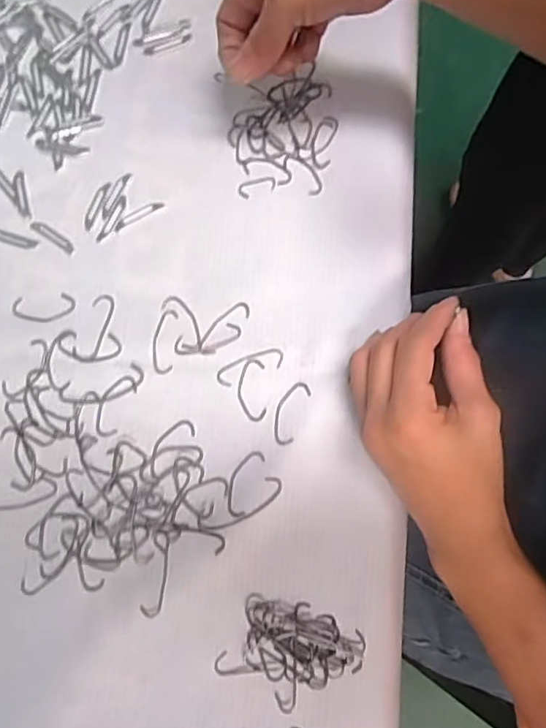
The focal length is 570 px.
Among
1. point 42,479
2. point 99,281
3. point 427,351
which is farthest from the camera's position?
point 99,281

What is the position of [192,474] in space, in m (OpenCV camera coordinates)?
(-0.047, 0.065, 0.328)

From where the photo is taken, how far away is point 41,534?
0.32 meters

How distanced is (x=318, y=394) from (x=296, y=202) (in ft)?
0.41

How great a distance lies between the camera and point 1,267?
0.37 metres

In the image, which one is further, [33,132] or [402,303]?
[33,132]

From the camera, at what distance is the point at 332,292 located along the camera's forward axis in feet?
1.17

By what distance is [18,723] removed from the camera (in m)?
0.29

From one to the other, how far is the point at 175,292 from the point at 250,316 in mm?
49

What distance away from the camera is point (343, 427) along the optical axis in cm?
32.9

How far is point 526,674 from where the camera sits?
25.9 cm

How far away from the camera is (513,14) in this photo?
0.951 ft

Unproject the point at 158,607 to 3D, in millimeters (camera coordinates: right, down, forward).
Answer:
(-63, 134, 304)

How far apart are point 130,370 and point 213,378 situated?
5.0 cm

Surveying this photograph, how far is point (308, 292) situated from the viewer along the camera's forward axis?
1.172ft

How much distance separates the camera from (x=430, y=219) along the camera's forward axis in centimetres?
106.0

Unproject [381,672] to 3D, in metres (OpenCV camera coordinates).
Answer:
(0.058, 0.165, 0.291)

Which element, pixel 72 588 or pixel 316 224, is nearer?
pixel 72 588

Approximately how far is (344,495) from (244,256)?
16.1cm

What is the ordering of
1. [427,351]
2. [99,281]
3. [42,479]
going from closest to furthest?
[427,351] < [42,479] < [99,281]

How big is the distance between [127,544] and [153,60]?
318mm

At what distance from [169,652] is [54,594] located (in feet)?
0.24

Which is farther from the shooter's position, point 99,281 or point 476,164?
point 476,164
